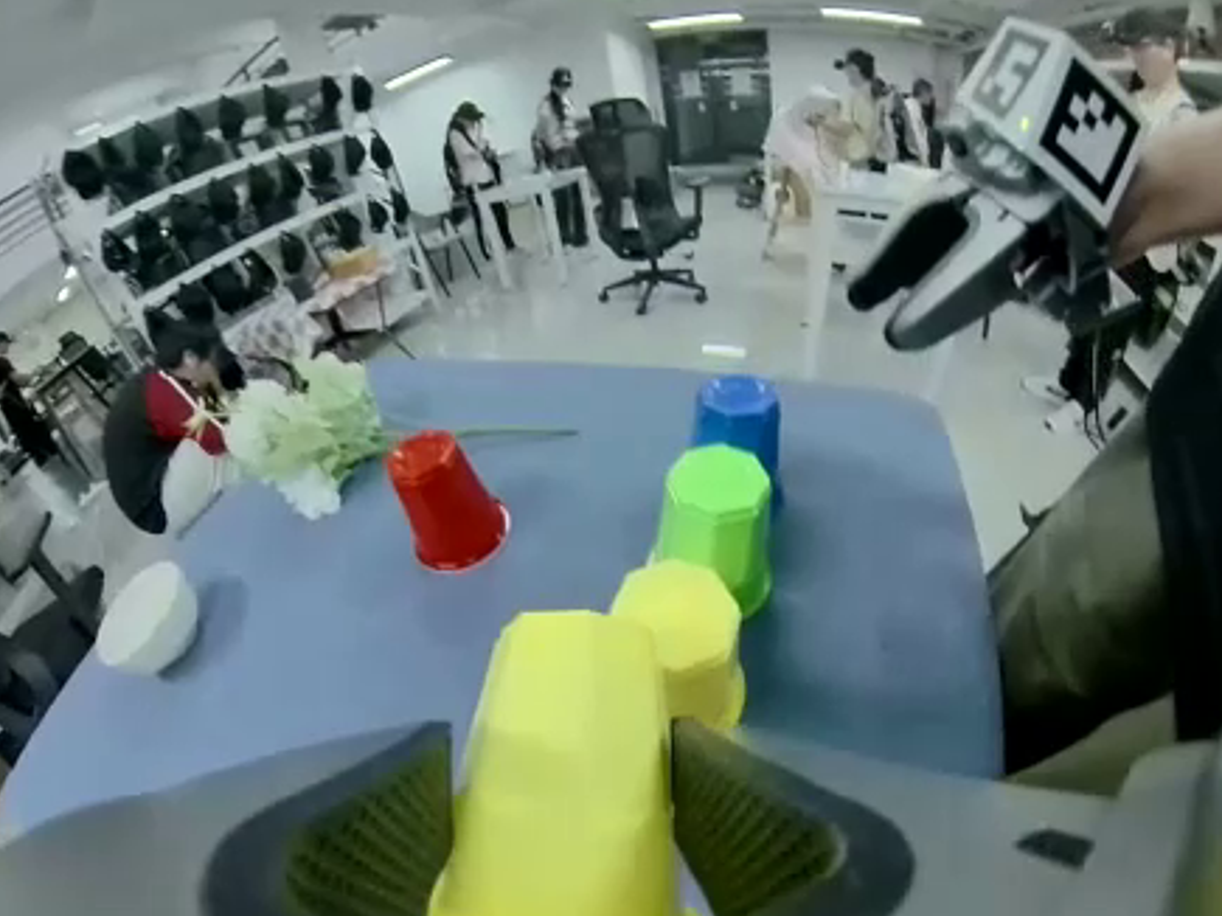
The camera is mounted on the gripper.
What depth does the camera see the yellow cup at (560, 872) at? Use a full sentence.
Looking through the camera, the yellow cup at (560, 872) is about 8.3 cm away.
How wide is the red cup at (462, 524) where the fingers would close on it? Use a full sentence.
The width of the red cup at (462, 524) is 5.3 cm.
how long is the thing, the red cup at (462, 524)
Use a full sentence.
In real life, the red cup at (462, 524) is about 9.5 cm long.
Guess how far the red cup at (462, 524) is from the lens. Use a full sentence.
The distance between the lens and the red cup at (462, 524) is 27.6 cm.
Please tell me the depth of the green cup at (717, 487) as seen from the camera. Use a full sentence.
Seen from the camera, the green cup at (717, 487) lies at a depth of 19.2 cm.
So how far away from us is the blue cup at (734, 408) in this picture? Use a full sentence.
From the viewpoint of this photo, the blue cup at (734, 408) is 22.9 cm away.
